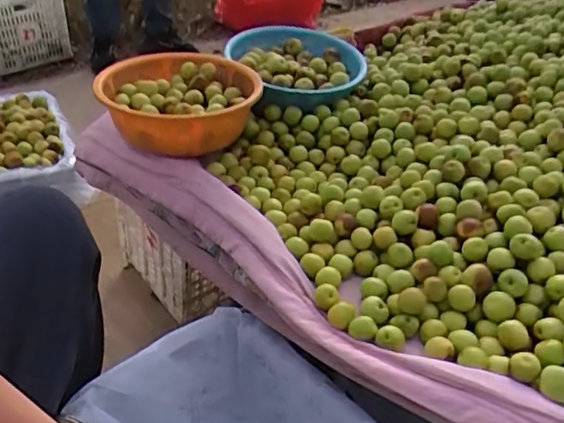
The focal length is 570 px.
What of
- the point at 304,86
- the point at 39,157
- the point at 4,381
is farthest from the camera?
the point at 39,157

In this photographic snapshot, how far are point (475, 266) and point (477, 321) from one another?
66 mm

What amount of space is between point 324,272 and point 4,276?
14.92 inches

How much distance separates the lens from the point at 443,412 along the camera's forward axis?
1.923ft

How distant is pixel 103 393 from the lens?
72.9cm

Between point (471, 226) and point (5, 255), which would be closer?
point (5, 255)

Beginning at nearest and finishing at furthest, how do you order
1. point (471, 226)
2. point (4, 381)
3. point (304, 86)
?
point (4, 381)
point (471, 226)
point (304, 86)

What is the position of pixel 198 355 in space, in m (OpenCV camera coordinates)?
(-0.122, 0.212, 0.837)

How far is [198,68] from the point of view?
41.32 inches

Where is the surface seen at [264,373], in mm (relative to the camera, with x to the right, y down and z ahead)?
(-25, 241, 848)

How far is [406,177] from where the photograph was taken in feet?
2.767

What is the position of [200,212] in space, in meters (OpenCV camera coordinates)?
(-0.121, 0.002, 0.852)

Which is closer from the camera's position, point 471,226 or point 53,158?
point 471,226

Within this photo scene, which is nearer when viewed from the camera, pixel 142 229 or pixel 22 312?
pixel 22 312

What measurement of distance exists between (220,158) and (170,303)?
1.183 ft

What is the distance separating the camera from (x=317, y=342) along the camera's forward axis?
687mm

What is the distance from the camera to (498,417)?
0.566 metres

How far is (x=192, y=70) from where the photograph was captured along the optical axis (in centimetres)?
106.2

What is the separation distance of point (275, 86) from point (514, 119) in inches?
15.61

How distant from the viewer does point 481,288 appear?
0.682 metres

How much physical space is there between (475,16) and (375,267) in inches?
29.55

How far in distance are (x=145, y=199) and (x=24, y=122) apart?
0.586m

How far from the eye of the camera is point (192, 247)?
896 millimetres
